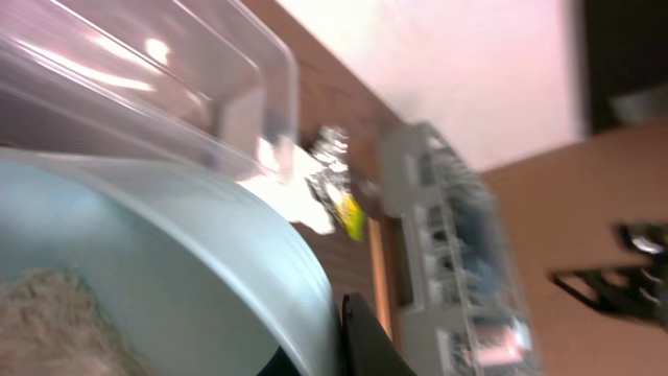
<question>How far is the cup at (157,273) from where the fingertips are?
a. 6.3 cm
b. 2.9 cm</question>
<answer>a</answer>
